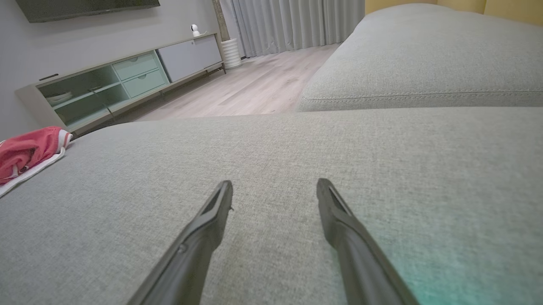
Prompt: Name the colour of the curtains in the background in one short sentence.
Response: The curtains are grey.

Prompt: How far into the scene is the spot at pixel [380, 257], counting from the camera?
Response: about 0.07 m

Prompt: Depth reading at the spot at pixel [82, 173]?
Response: about 0.23 m

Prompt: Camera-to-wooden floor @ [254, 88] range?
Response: about 1.86 m

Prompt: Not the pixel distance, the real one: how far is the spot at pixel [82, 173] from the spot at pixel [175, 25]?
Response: about 2.89 m

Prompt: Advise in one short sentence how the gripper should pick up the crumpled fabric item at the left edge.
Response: Pinch a raised fold of the cloth gently and lift it slowly so it doesn't snag on the couch.

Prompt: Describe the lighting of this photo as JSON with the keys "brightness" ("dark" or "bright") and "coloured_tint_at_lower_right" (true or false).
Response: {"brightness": "bright", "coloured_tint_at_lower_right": true}

